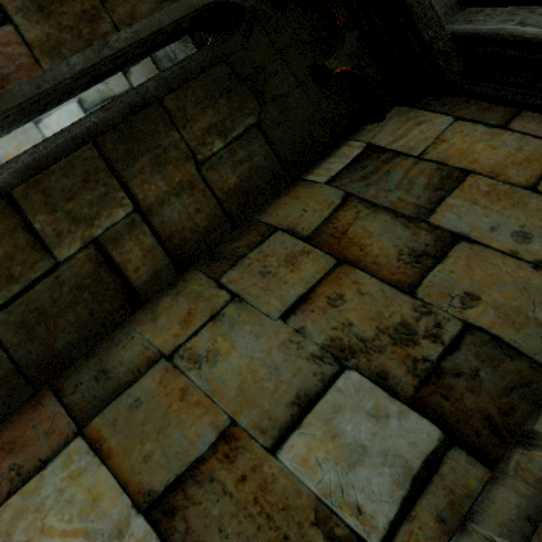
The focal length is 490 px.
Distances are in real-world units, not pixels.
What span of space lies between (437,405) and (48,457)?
1445 millimetres

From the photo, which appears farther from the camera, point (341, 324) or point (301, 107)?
point (301, 107)

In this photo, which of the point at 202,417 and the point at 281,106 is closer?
the point at 202,417

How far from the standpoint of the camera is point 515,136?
2812 millimetres

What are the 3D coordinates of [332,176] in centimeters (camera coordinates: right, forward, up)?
(33, 281, 55)

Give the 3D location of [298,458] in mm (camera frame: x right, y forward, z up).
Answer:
(74, 1828, -618)

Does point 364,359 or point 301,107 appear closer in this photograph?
point 364,359

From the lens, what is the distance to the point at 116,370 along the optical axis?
214cm

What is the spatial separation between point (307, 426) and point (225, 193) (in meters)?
1.26

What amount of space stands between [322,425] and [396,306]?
0.60m

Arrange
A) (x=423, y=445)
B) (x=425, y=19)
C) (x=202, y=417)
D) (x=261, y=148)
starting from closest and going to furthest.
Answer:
(x=423, y=445) → (x=202, y=417) → (x=261, y=148) → (x=425, y=19)

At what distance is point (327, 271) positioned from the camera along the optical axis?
2354 millimetres

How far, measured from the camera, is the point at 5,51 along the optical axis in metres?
1.94

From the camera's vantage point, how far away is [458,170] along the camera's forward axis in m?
2.69

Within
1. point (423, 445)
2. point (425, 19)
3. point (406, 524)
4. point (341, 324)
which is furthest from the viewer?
point (425, 19)

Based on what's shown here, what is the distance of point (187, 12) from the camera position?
94.2 inches

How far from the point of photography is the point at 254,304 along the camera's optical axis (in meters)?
2.28

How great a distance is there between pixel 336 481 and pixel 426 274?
0.96 m

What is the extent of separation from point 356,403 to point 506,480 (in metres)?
0.57

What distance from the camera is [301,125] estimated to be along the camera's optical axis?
288cm

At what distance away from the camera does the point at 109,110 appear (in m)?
2.21

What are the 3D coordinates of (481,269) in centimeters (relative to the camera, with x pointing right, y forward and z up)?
(87, 226, 3)

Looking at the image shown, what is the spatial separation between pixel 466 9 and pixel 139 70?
391 cm
